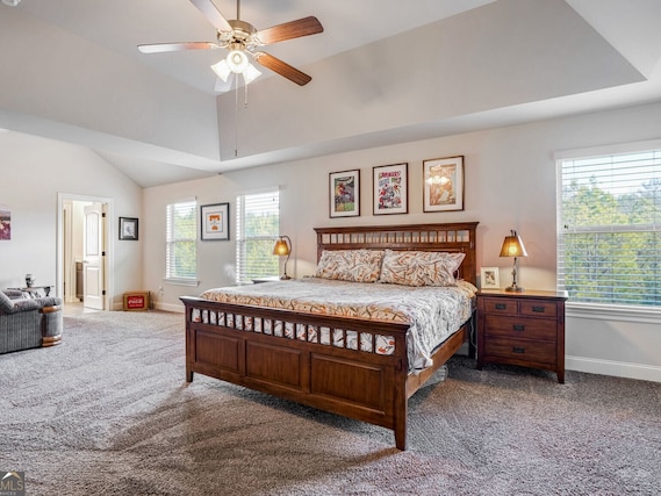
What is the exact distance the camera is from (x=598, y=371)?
3626 mm

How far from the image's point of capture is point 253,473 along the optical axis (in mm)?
2003

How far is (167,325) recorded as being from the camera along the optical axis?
5797 millimetres

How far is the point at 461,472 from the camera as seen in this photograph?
80.5 inches

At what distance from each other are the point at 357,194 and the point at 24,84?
3655 millimetres

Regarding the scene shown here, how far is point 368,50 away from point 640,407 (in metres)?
3.85

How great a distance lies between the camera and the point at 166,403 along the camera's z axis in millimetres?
2889

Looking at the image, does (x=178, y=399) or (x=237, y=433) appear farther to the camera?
(x=178, y=399)

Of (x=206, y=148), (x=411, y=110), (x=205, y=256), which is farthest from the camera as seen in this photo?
(x=205, y=256)

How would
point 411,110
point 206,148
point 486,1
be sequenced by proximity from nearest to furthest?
point 486,1 < point 411,110 < point 206,148

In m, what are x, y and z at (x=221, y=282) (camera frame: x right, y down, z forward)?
(-1.97, 0.63, 6.51)

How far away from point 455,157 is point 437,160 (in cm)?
21

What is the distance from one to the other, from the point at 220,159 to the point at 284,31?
10.5ft

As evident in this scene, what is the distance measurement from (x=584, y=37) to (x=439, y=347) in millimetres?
2681

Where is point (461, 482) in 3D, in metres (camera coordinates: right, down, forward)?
(0.70, 1.25, 1.95)

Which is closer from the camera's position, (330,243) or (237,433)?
(237,433)

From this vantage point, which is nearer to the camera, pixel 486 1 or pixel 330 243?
pixel 486 1

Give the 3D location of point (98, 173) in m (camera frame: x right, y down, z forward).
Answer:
(-4.60, -1.47, 7.11)

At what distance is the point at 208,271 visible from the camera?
6.70 meters

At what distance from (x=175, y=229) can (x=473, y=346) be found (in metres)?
5.92

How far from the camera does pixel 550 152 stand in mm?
3837

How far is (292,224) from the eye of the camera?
5578 mm

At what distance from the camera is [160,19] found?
3.20 meters
